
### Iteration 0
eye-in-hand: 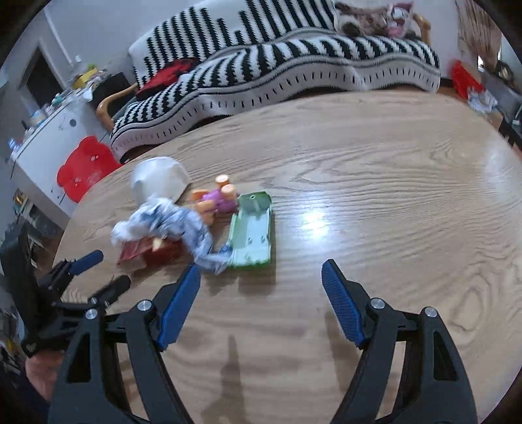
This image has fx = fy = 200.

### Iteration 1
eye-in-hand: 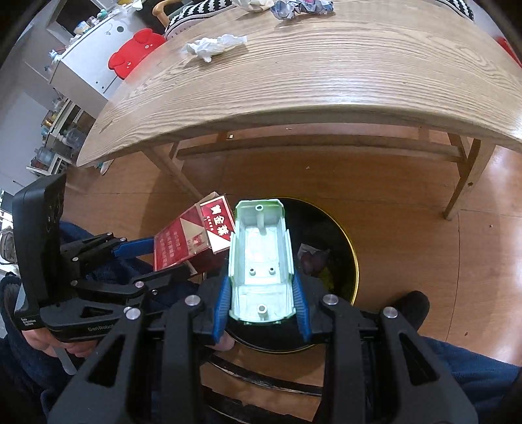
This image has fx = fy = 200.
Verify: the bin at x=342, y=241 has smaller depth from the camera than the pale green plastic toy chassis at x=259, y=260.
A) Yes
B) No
B
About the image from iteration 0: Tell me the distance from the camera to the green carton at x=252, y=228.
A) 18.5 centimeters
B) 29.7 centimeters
A
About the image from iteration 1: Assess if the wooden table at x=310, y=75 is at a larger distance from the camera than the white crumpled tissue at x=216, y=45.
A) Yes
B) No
B
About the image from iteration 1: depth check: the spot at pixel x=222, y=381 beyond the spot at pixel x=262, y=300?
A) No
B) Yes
B
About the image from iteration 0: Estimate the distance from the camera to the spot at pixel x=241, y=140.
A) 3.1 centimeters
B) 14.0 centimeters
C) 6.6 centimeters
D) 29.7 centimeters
D
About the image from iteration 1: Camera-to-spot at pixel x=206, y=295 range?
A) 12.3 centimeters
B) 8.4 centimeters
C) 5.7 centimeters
B
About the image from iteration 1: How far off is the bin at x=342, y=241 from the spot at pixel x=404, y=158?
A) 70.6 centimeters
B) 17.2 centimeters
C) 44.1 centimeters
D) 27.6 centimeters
C
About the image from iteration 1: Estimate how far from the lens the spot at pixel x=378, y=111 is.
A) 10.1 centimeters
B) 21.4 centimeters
A
